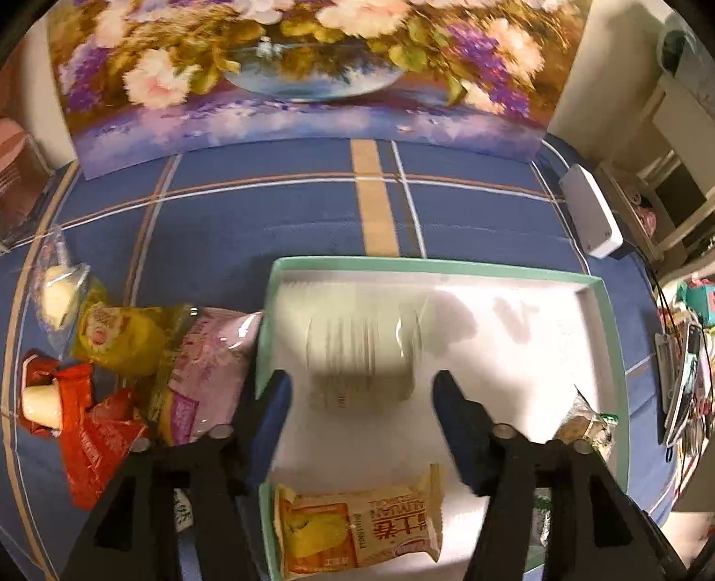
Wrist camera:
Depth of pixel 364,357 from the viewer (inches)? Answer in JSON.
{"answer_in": 7.2}
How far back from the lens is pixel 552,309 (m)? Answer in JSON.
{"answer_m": 0.216}
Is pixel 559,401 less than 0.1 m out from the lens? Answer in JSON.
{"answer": false}
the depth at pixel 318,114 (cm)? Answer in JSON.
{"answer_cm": 24.9}
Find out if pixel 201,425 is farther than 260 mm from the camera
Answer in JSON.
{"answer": false}
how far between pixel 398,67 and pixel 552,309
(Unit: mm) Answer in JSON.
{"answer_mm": 268}
